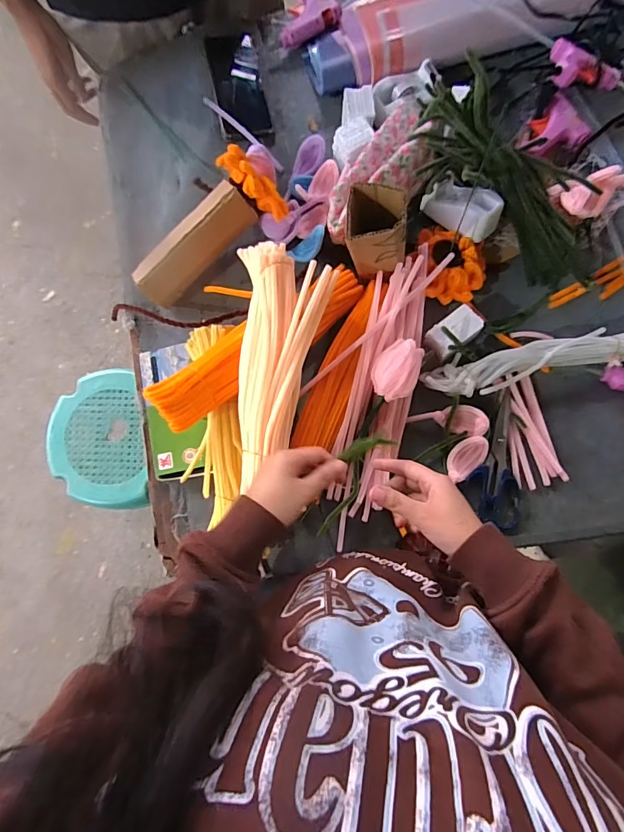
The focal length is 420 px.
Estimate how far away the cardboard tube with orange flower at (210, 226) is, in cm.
56.4
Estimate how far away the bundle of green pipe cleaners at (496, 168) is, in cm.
53.0
